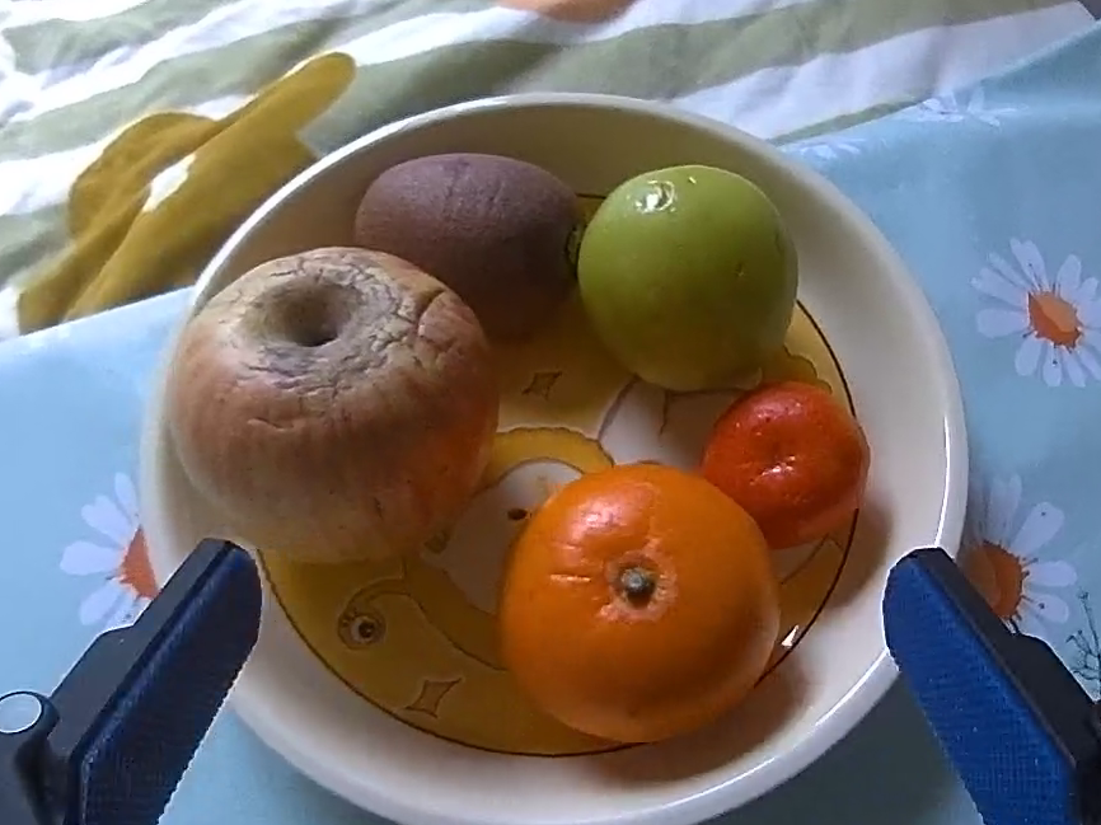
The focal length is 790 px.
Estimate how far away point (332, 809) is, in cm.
15.4
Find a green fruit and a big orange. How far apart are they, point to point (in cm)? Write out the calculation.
Green fruit: pixel (690, 272), depth ~ 17.5 cm
Big orange: pixel (641, 587), depth ~ 13.5 cm
Gap across the image ~ 6.1 cm
Depth gap = 17.5 - 13.5 = 4.0 cm
Total distance = sqrt(gap across the image**2 + depth gap**2) = sqrt(6.1**2 + 4.0**2) = 7.3 cm
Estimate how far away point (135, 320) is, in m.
0.23
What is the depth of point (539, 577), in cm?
14.1
